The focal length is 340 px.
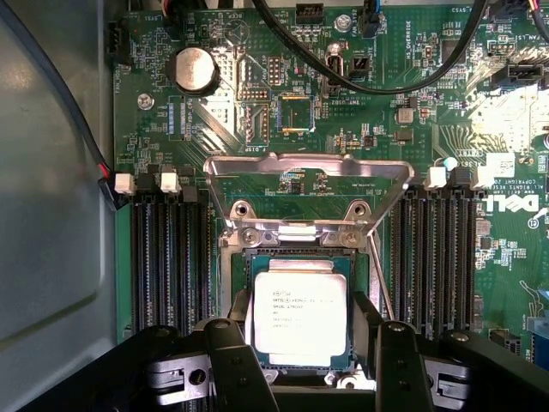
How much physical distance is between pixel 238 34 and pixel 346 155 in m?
0.08

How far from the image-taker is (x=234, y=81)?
16.1 centimetres

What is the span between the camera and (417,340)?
0.339ft

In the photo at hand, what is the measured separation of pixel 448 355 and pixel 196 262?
10.9 cm

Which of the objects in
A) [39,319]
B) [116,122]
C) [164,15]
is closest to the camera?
[39,319]

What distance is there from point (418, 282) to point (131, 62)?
173mm

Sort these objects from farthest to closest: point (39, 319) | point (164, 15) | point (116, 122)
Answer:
point (116, 122)
point (164, 15)
point (39, 319)

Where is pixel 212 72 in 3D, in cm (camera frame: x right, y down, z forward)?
(-2.9, -6.4, 15.7)

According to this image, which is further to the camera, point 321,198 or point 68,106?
point 321,198

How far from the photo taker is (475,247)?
0.510 ft

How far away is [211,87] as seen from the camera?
0.16 metres

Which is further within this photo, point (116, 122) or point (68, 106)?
point (116, 122)

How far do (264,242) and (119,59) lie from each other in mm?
111

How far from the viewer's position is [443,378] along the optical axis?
0.310ft

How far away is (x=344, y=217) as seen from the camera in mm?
160

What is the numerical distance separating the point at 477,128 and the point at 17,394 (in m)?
0.21

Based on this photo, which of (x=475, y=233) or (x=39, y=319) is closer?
(x=39, y=319)

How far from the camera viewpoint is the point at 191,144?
16.3 cm

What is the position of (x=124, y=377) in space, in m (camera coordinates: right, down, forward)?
(-0.037, 0.041, 0.082)

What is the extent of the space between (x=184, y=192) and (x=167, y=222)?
0.03m

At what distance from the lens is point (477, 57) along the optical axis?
156mm

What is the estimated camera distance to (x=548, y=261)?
15.8 centimetres

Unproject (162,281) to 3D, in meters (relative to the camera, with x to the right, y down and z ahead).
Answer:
(-0.054, 0.035, 0.162)
